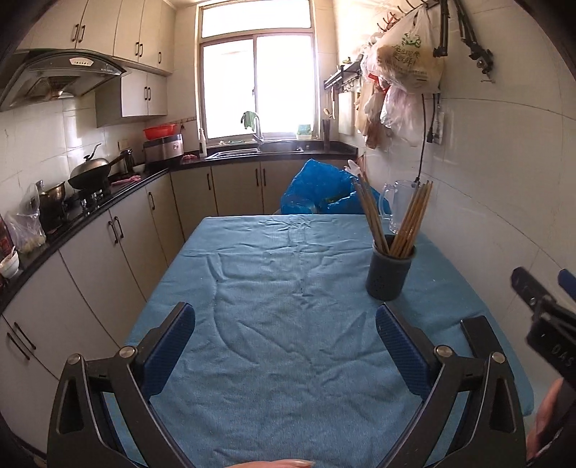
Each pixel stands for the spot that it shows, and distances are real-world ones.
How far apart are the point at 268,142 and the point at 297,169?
0.38 m

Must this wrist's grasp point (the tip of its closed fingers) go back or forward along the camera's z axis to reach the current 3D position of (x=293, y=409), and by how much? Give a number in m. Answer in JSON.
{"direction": "forward", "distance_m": 0.082}

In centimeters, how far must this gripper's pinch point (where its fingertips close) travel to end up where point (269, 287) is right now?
29.4

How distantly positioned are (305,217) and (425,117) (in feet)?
1.96

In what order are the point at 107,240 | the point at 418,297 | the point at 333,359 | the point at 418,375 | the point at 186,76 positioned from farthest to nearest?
the point at 186,76, the point at 107,240, the point at 418,297, the point at 333,359, the point at 418,375

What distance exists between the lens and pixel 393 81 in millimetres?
539

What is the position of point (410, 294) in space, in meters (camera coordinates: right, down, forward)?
(0.247, 0.107, 0.381)

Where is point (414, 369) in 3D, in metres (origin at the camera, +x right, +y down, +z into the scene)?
(0.052, 0.052, 0.067)

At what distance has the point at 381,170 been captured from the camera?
1109 mm

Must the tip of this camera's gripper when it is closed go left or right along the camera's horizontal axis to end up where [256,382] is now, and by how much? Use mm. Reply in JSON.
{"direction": "left", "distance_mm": 38}

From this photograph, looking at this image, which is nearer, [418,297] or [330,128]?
[418,297]

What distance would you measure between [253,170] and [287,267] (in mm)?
1223

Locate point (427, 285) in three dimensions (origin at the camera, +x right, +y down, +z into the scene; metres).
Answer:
(0.304, 0.095, 0.397)

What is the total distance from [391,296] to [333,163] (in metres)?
1.33

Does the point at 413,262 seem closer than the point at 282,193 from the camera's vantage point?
Yes

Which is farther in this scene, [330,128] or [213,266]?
[330,128]

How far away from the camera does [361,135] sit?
1337 millimetres

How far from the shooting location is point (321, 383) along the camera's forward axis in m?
0.24

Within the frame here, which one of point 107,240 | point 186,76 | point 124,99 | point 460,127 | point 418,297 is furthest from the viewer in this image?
point 186,76

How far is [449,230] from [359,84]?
44.98 inches

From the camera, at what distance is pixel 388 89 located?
683 millimetres

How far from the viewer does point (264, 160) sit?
1.50m

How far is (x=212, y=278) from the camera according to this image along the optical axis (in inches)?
17.40

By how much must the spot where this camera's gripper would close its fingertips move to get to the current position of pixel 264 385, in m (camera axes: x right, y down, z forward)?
(-0.028, 0.153, 0.114)

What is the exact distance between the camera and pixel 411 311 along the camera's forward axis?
34.4 centimetres

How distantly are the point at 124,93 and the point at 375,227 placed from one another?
5.927ft

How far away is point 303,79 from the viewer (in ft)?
5.56
